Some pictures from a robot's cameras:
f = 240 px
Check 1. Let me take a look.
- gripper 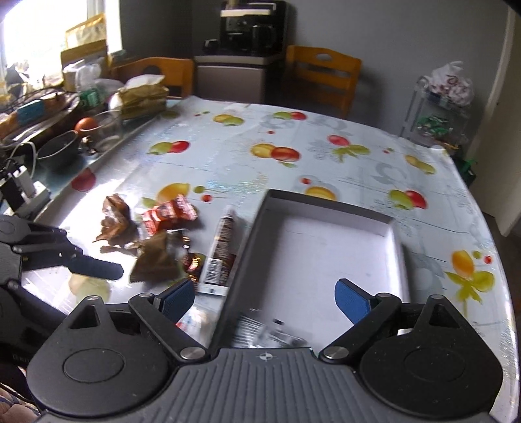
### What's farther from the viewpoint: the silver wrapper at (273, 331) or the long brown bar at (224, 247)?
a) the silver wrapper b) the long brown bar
b)

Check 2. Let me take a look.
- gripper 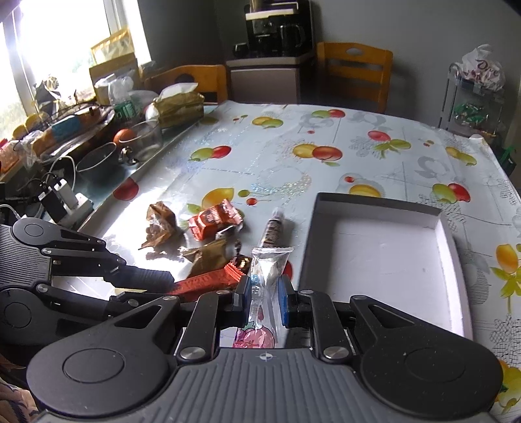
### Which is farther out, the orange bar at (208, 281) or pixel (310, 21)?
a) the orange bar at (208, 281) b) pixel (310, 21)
b)

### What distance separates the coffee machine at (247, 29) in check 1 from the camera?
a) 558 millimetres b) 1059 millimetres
b)

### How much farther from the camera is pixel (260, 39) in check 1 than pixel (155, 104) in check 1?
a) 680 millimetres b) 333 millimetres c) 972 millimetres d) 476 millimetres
d)

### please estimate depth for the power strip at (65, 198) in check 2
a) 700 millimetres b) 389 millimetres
b)

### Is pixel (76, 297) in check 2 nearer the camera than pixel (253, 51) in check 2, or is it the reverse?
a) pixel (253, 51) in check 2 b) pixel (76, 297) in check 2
b)

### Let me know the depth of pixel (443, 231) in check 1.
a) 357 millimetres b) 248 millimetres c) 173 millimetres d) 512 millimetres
a)

